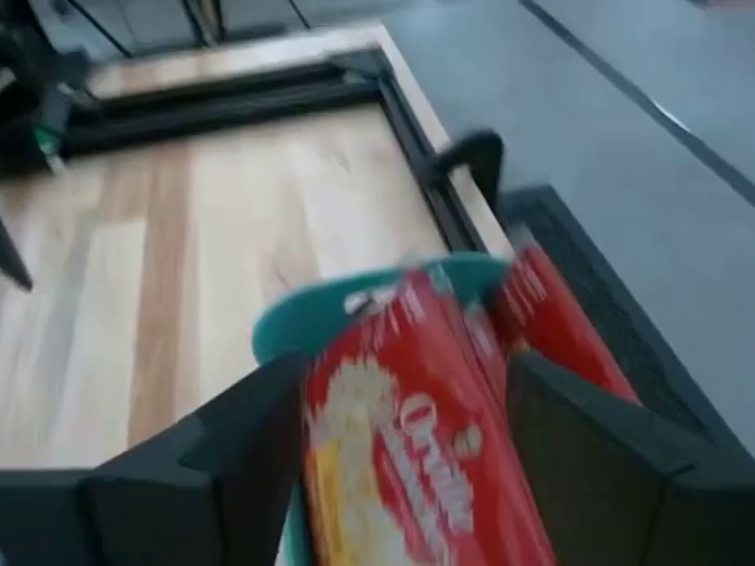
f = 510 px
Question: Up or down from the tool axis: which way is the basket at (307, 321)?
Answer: Down

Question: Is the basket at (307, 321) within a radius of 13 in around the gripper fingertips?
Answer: Yes

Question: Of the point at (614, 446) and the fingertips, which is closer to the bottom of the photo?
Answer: The point at (614, 446)

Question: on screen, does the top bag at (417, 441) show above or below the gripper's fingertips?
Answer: Below

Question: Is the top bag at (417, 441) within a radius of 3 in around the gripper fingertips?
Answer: No

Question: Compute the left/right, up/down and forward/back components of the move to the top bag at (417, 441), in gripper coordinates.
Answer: Right by 0.5 in / down by 2.9 in / forward by 2.9 in

